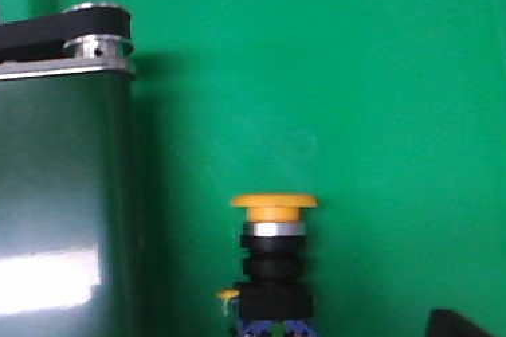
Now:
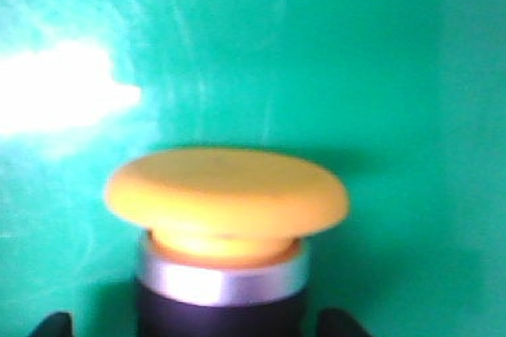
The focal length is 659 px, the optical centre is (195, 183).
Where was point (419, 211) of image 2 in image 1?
[377, 226]
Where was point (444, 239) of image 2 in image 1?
[388, 238]
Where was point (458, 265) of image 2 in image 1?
[395, 249]
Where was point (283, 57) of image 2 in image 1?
[318, 163]
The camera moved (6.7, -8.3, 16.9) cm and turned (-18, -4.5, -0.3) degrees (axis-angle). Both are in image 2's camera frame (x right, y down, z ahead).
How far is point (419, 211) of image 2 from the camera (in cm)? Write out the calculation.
Same point in image 1: (377, 226)
Lens distortion: small
With the camera's turn undone = (377, 226) rotated by (18, 4.5, 0.3) degrees = (441, 15)
Shift in y = 15 - 211 = -196 px
Pixels from centre = 15 - 183 = -168 px
Depth = (focal length * move down - pixels from centre * move ahead) / shift = (659 * (-8.3) - (-168) * 16.9) / (-196) = (-5469.7 - (-2839.2)) / (-196) = -2630.5 / (-196) = 13.4 cm
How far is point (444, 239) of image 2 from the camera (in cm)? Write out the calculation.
Same point in image 1: (388, 238)
Lens distortion: small
With the camera's turn undone = (388, 238) rotated by (18, 4.5, 0.3) degrees = (452, 28)
Shift in y = 28 - 239 = -211 px
Pixels from centre = 28 - 183 = -155 px
Depth = (focal length * move down - pixels from centre * move ahead) / shift = (659 * (-8.3) - (-155) * 16.9) / (-211) = (-5469.7 - (-2619.5)) / (-211) = -2850.2 / (-211) = 13.5 cm
